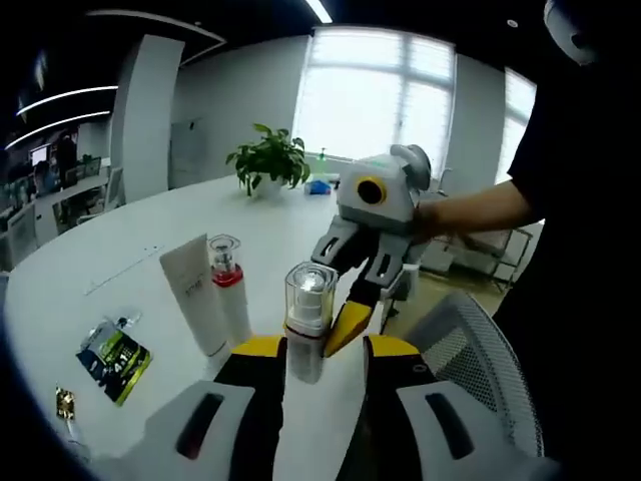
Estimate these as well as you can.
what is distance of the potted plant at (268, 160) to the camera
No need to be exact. 0.9 m
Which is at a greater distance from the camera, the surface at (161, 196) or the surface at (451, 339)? the surface at (161, 196)
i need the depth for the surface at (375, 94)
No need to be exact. 1.9 m
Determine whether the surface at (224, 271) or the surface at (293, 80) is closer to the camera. the surface at (224, 271)
